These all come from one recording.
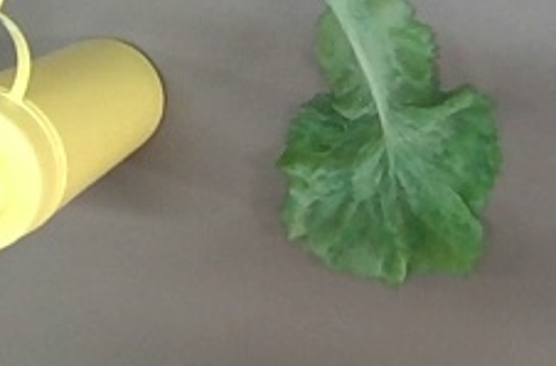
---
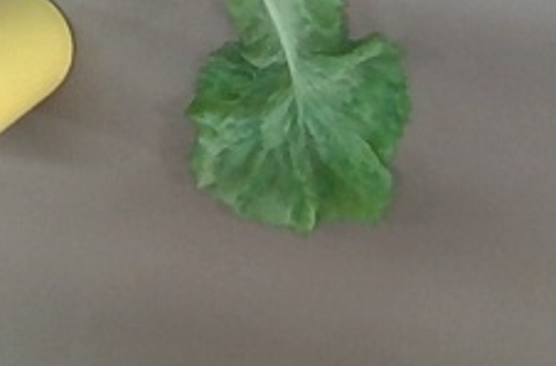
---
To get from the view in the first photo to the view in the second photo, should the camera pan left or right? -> right
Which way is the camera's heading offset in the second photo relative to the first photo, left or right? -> right
